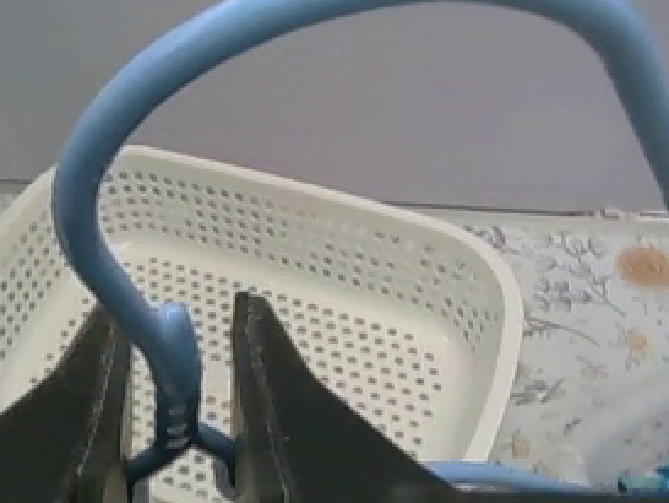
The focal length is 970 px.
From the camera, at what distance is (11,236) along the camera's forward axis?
0.66 metres

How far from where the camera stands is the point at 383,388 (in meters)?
0.66

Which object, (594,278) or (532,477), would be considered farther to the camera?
(594,278)

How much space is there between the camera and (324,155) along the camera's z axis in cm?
77.2

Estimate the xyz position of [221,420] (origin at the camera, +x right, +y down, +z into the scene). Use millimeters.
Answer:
(-76, 112, 643)

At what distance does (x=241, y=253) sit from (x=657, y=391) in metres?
0.31

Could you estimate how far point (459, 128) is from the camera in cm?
73.6

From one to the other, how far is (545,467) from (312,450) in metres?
0.57

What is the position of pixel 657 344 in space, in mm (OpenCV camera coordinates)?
(215, 62, 687)

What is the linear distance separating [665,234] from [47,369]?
1.523ft

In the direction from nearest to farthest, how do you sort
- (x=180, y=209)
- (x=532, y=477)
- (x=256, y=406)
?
(x=256, y=406), (x=532, y=477), (x=180, y=209)

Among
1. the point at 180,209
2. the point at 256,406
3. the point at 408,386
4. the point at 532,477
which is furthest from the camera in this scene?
the point at 180,209

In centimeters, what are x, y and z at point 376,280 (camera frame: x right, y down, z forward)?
(2.7, 2.0, 69.2)

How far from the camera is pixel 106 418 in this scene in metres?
0.10

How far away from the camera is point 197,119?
2.480 feet

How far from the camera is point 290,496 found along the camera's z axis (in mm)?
76

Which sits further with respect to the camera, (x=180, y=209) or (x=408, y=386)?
(x=180, y=209)

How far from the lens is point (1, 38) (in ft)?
2.33

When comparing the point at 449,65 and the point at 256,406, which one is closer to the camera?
the point at 256,406

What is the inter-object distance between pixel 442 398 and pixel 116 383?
0.56 m

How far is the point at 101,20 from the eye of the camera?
27.16 inches

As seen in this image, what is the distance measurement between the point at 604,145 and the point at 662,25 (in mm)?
108

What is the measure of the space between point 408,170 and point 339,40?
13.5cm
